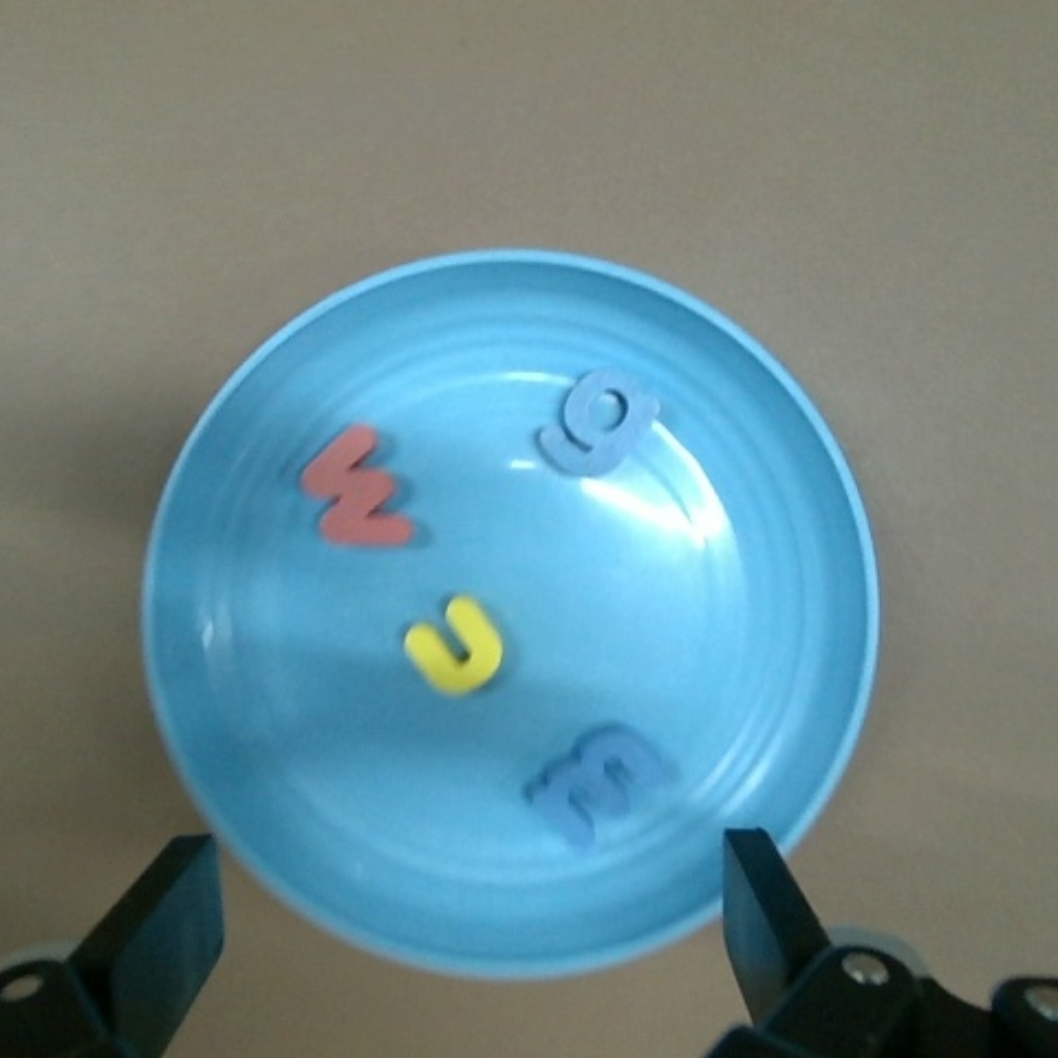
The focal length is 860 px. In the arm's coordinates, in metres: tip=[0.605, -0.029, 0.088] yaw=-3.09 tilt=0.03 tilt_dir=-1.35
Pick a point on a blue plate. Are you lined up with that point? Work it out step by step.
Blue plate: pixel (649, 523)
Going straight down, the gripper lands at: (491, 711)
Offset right in the image ≈ 0.046 m
Offset up in the image ≈ 0.055 m
Image right, in the arm's axes = (cos(yaw), sin(yaw)) = (cos(-3.09), sin(-3.09)) = (-0.999, -0.052)
Image up, in the arm's axes = (-sin(yaw), cos(yaw)) = (0.052, -0.999)
Move = offset right × image right + offset up × image up = 0.046 × (-0.999, -0.052) + 0.055 × (0.052, -0.999) = (-0.043, -0.057) m
Goal = tip + move = (0.605, -0.029) + (-0.043, -0.057) = (0.562, -0.086) m
Distance to move = √((-0.043)² + (-0.057)²) = 0.071 m
Lined up (within 0.02 m)? 0.071 ≥ 0.02, so no
